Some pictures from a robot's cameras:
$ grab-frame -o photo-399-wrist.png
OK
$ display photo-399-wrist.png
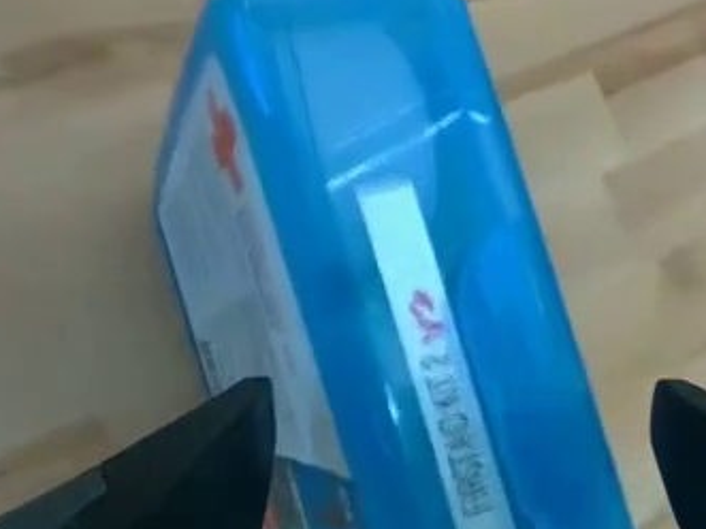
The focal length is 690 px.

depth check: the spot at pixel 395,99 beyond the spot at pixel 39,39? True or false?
false
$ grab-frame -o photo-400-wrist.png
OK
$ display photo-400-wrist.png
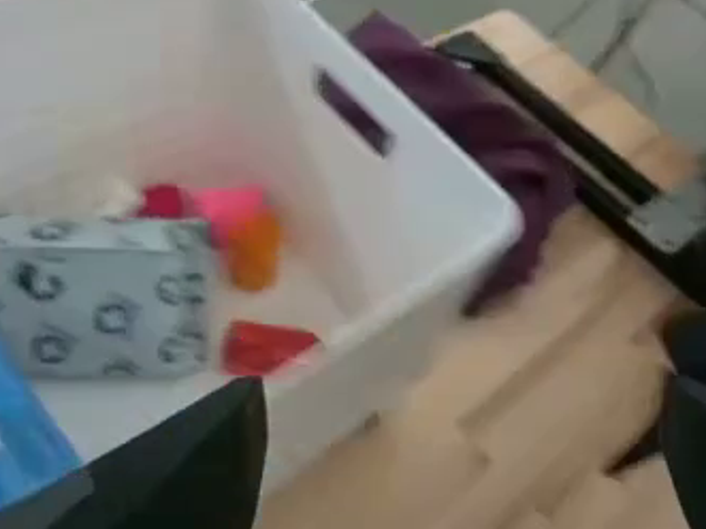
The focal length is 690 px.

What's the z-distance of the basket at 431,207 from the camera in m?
0.436
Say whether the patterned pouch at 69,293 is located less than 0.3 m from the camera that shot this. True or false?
false
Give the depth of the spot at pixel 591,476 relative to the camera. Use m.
0.559
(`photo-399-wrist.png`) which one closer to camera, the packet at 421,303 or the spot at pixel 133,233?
packet at 421,303
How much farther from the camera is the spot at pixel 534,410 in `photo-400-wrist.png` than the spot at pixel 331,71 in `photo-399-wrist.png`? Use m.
0.485
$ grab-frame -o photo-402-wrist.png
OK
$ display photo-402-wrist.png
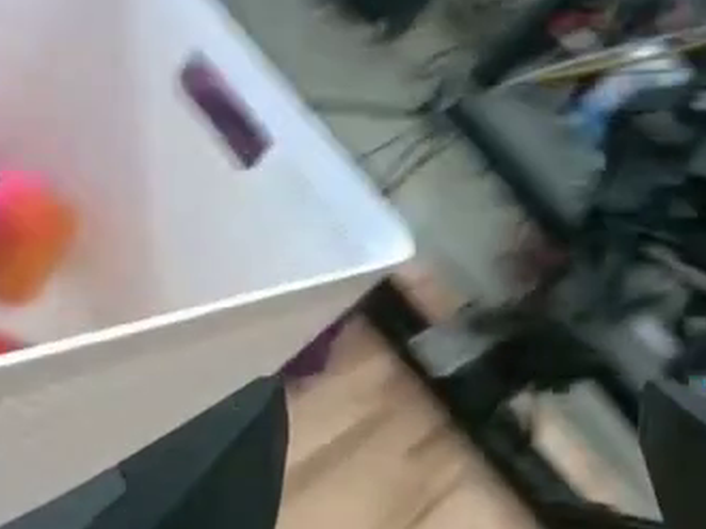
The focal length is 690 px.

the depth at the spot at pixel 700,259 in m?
0.433
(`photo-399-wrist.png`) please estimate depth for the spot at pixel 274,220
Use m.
0.101
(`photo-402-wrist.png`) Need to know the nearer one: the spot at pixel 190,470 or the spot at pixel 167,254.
spot at pixel 190,470
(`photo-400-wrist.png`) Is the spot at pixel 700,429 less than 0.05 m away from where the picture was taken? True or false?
false
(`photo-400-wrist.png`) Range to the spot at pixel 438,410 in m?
0.569
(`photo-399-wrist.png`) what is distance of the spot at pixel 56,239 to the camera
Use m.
0.224
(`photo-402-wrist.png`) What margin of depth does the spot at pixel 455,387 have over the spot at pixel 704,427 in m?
0.674
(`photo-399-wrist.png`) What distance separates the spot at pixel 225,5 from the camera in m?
0.103
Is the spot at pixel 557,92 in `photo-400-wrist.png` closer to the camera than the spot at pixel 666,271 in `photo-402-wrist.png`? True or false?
false
